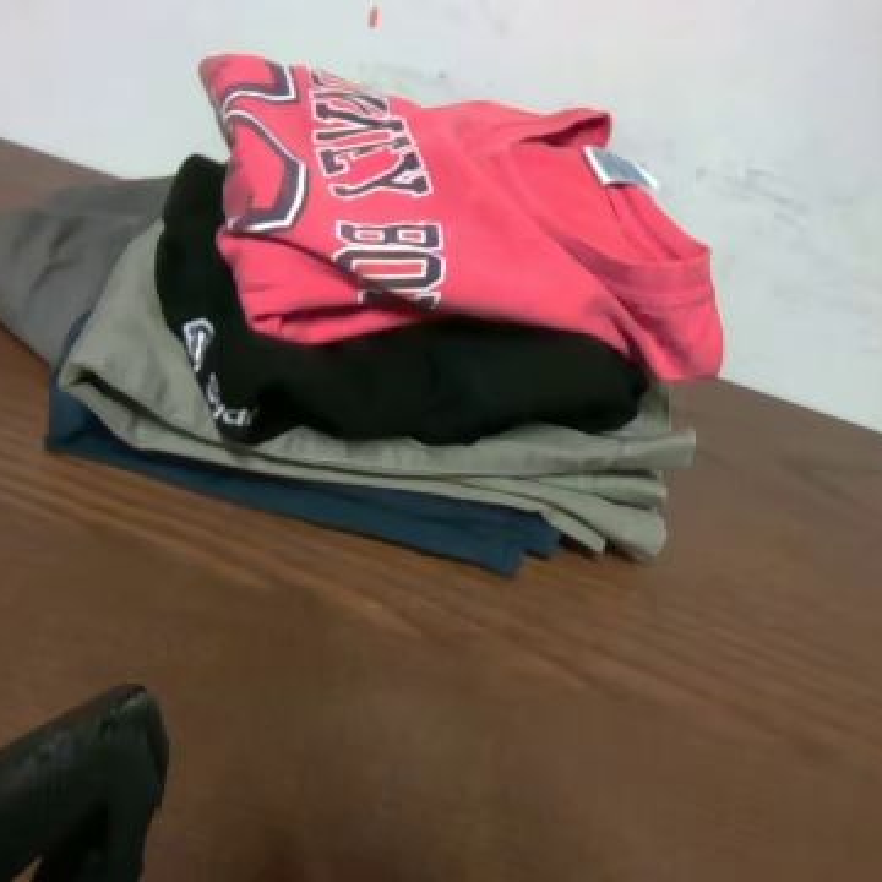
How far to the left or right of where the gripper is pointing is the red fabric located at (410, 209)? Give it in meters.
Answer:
Left 0.058 m.
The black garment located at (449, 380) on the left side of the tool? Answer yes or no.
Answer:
Yes.
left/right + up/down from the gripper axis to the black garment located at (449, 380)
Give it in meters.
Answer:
Left 0.040 m, down 0.053 m.
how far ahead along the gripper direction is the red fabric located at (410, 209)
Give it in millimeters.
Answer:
282 mm.
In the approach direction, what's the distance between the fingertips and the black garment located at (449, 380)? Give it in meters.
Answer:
0.247 m.
